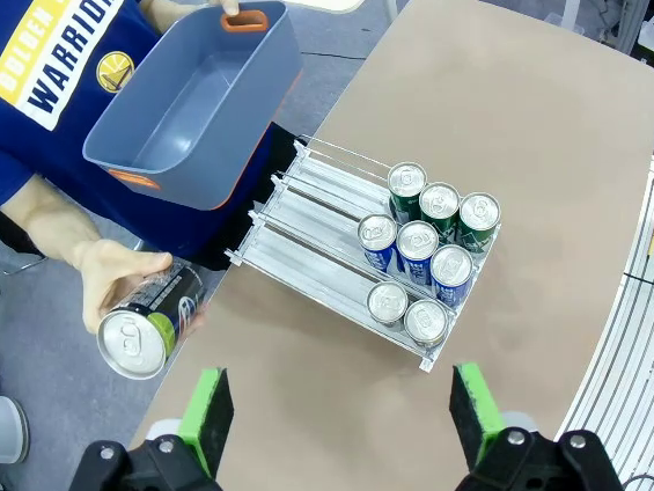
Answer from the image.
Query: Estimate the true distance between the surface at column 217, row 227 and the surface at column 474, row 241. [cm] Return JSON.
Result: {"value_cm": 56.7}
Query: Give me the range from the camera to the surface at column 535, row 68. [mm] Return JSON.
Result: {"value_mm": 695}
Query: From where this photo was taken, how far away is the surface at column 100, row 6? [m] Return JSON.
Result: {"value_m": 0.480}
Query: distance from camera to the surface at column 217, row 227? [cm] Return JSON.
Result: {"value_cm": 88.6}
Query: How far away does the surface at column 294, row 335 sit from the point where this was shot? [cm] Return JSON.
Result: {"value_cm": 64.8}
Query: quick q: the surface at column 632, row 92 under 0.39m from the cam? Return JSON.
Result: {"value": false}
